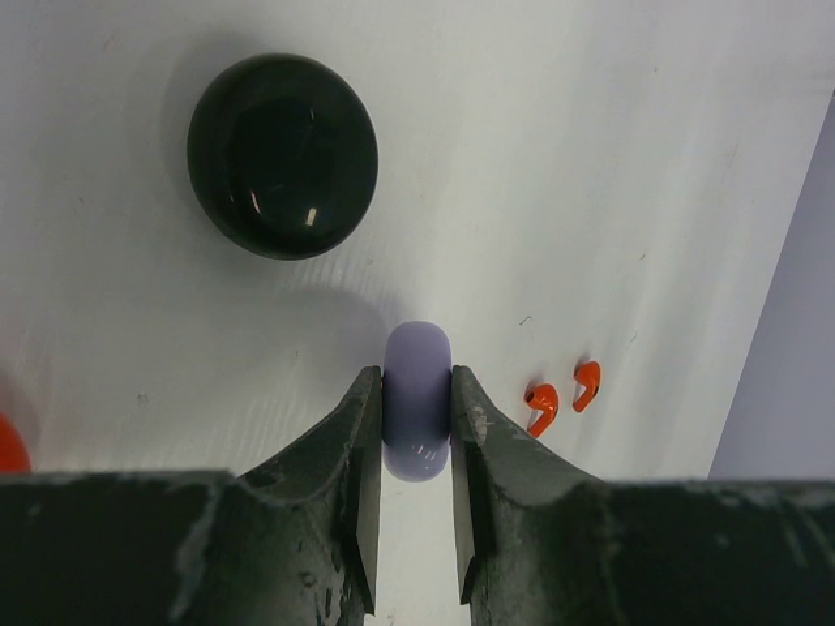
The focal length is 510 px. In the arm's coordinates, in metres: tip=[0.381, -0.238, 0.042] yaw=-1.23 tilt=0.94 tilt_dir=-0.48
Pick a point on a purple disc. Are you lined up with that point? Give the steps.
Purple disc: at (418, 346)
Going straight down, the gripper lands at: (351, 350)
Offset right in the image: about 0.000 m
Offset up in the image: about 0.009 m
Image right, in the arm's axes = (cos(yaw), sin(yaw)) = (cos(-1.23), sin(-1.23)) = (0.334, -0.942)
Image up, in the arm's axes = (-sin(yaw), cos(yaw)) = (0.942, 0.334)
Move = offset right * image right + offset up * image up = 0.000 * (0.334, -0.942) + 0.009 * (0.942, 0.334) = (0.008, 0.003) m
Target = tip + move = (0.381, -0.238) + (0.008, 0.003) = (0.389, -0.235) m
Distance to move = sqrt(0.008^2 + 0.003^2) = 0.009 m
Lined up (within 0.02 m)? 0.009 < 0.02, so yes
